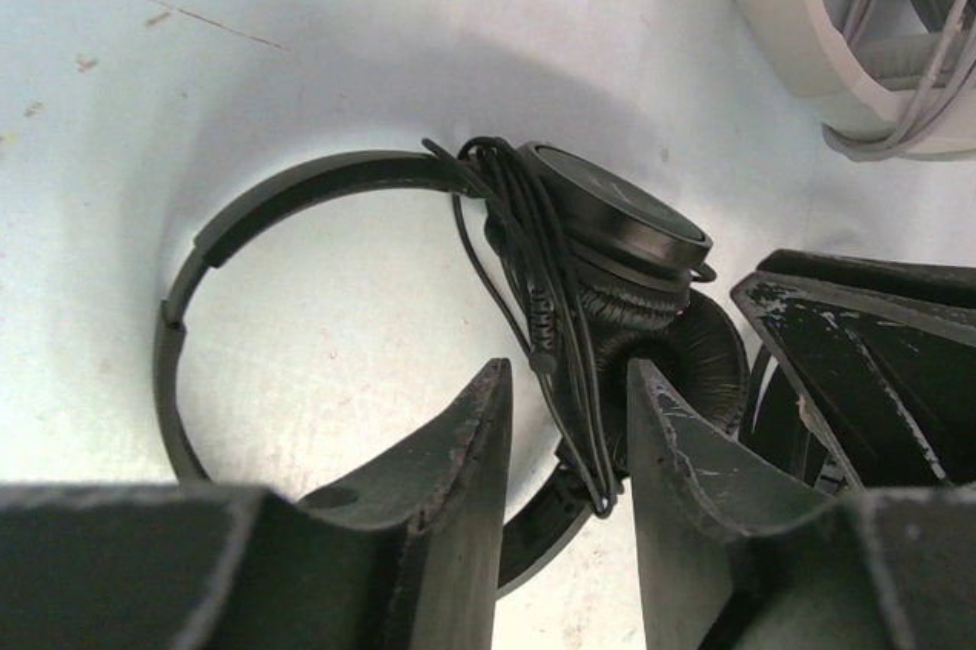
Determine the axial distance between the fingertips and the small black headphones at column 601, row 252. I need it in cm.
4.9 cm.
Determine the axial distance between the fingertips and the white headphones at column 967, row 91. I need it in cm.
15.1 cm.
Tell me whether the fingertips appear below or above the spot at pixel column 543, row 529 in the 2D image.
Above.
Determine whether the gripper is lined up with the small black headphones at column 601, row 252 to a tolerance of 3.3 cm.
Yes.
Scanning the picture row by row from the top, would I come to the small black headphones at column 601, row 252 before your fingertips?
Yes.
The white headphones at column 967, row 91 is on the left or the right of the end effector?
Right.
